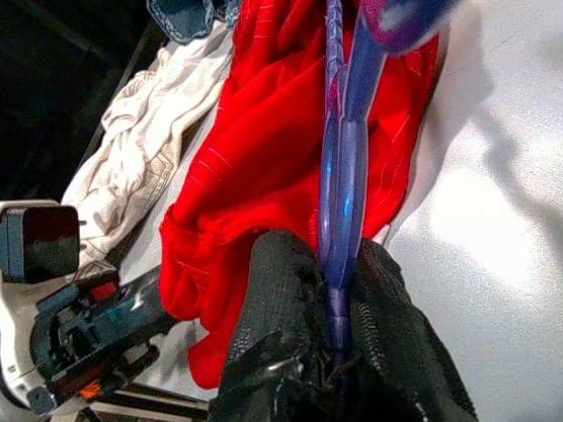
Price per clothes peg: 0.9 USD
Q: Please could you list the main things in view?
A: Red, cream and blue fabrics, a robot arm, black gripper fingers, a glossy purple-blue part
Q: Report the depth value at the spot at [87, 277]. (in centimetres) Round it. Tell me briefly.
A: It's about 24 cm away.
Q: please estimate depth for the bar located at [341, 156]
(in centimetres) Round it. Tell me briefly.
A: The bar located at [341, 156] sits about 7 cm away.
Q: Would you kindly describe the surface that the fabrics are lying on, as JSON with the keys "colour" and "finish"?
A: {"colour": "white or light grey", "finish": "smooth and slightly shiny"}
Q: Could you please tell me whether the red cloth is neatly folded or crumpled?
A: The red cloth is crumpled.
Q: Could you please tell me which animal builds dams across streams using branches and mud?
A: The beaver
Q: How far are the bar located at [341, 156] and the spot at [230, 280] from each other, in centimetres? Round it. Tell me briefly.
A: Roughly 12 cm.
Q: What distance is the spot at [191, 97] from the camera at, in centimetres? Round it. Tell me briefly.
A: That's 48 cm.
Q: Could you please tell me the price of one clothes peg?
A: 0.9 USD
